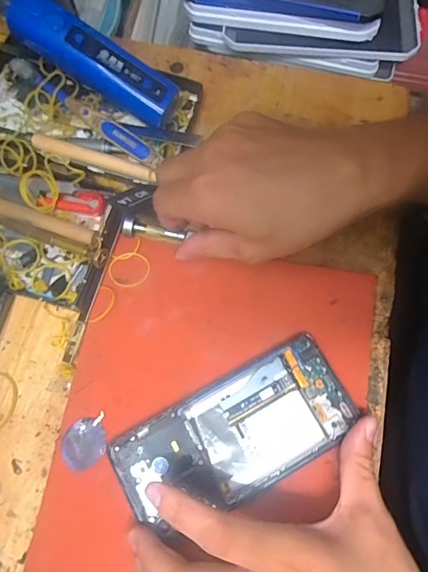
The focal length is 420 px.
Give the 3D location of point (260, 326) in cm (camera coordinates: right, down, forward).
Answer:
(3.4, 3.0, 30.5)

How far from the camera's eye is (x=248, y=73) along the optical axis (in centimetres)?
37.1

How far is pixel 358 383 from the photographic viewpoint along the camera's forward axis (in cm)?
29.6

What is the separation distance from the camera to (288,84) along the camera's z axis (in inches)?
14.42

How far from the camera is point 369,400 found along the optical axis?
0.959ft

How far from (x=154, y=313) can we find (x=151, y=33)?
366mm

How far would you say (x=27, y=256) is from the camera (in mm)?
312

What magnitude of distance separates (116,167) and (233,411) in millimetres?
203

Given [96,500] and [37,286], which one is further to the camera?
[37,286]

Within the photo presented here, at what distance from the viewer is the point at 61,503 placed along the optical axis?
27.5 centimetres

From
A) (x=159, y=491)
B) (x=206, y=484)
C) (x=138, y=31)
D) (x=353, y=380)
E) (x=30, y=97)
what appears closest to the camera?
(x=159, y=491)

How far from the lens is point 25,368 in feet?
0.977

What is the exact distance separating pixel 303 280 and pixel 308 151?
0.101m

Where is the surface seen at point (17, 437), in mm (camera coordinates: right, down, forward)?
(-134, 103, 285)

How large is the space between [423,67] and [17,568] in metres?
0.529

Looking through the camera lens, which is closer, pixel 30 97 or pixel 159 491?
pixel 159 491

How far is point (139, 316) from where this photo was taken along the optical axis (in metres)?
0.302

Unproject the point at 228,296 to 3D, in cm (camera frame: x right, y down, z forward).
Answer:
(1.1, 0.8, 31.0)

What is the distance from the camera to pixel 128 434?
0.276 m

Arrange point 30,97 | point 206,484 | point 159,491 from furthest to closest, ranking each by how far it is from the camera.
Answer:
point 30,97 > point 206,484 > point 159,491

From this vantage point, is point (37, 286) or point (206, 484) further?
point (37, 286)

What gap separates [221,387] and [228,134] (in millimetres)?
164

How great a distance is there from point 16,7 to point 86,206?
14.7cm
